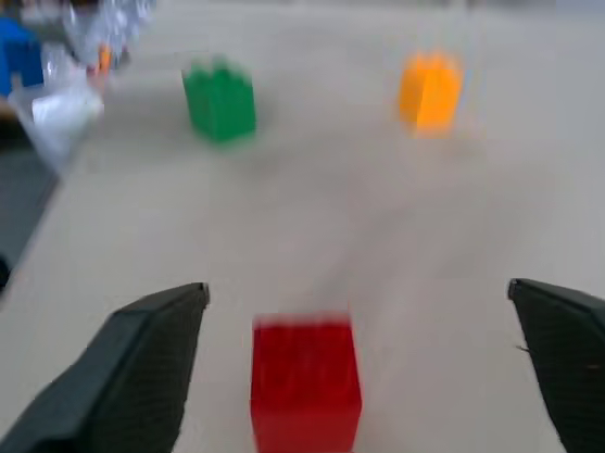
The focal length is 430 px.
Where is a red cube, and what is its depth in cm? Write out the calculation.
Position in the image: (305, 382)
Opposite edges: (251, 392), (360, 383)
Size in the image = √((360 − 251)² + (392 − 383)²) = 109 px
True size ≈ 3.1 cm
Distance = focal length × true size ÷ size in the image = 430 × 3.1 ÷ 109 = 12.2 cm
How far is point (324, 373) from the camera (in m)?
0.124
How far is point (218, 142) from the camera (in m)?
0.278
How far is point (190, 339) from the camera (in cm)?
9.0
